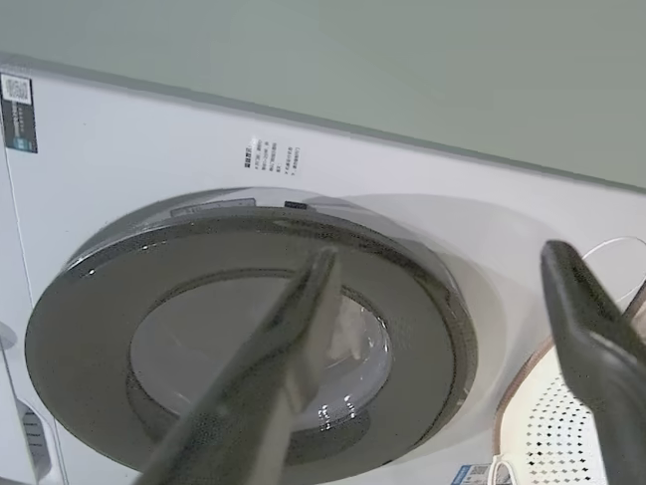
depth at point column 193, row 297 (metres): 0.555
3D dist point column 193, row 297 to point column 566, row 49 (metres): 0.442
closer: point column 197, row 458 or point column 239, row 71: point column 197, row 458
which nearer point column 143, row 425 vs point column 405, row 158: point column 405, row 158
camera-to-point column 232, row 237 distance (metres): 0.453
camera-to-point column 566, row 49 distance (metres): 0.376
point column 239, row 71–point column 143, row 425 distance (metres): 0.442
